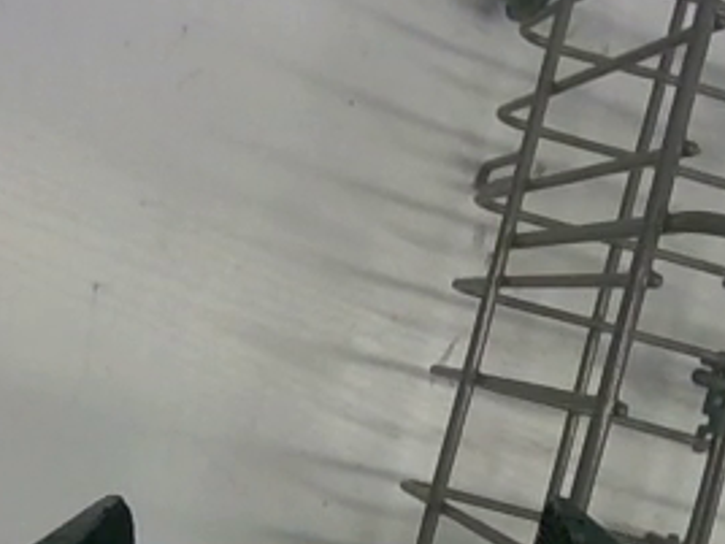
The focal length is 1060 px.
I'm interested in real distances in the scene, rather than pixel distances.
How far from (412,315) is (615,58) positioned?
117 millimetres

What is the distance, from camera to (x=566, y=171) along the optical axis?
1.324 ft

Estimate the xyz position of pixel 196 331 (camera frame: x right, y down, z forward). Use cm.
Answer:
(-5.7, 2.1, 36.6)

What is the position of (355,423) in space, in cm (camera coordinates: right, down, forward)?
(-0.2, 5.5, 37.8)

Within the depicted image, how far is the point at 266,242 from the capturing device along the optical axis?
0.374 metres

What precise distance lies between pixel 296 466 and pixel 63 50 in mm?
161

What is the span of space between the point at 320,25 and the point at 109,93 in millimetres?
77

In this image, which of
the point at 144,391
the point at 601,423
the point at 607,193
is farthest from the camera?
the point at 607,193

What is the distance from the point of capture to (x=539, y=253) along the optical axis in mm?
399

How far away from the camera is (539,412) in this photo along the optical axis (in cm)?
39.7

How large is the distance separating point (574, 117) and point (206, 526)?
20.3 centimetres

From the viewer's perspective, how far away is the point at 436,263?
0.390 m

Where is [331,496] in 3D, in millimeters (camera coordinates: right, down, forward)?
(-11, 81, 374)

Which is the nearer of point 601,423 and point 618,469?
point 601,423

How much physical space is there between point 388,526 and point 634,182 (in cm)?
15.7

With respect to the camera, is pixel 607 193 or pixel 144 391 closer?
pixel 144 391

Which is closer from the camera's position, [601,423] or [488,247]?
[601,423]

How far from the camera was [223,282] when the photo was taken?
37.0 centimetres

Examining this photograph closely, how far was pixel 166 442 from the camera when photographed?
36.1cm

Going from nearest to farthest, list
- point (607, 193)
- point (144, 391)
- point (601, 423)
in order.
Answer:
1. point (601, 423)
2. point (144, 391)
3. point (607, 193)

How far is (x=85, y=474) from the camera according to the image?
1.159 feet

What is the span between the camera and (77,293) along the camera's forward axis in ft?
1.171

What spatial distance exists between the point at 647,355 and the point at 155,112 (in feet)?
0.672
